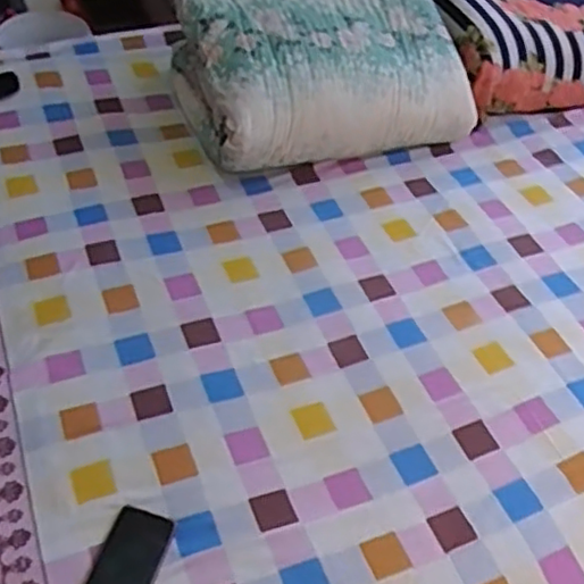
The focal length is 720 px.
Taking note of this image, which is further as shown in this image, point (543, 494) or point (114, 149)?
point (114, 149)

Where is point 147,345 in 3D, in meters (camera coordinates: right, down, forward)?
(-0.220, 0.081, 1.110)

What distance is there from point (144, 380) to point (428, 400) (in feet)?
1.386

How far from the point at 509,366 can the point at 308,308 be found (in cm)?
32.9

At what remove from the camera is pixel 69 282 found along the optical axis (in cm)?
115.5

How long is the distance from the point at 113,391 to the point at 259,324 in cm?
24.7

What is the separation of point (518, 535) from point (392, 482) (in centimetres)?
17.7

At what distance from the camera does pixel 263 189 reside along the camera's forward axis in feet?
4.410

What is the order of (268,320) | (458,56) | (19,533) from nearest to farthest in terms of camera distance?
(19,533), (268,320), (458,56)

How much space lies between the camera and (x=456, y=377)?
1118 mm

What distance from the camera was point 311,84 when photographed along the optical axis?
1287mm

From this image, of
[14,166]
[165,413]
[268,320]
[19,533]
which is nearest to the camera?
[19,533]

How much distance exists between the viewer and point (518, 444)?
1.052 meters

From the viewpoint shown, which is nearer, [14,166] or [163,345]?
[163,345]

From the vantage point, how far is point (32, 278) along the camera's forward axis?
116.0 cm

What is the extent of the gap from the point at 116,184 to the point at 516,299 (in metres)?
0.732

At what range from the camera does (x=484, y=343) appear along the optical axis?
115.4 centimetres

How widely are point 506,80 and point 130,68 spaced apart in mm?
761

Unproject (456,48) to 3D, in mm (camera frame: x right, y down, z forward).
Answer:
(328, -487, 1419)

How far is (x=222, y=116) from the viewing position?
1.336m

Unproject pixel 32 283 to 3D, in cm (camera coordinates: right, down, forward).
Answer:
(-40.9, -1.4, 115.3)

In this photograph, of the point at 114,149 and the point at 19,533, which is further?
the point at 114,149

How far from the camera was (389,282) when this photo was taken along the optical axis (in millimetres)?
1230
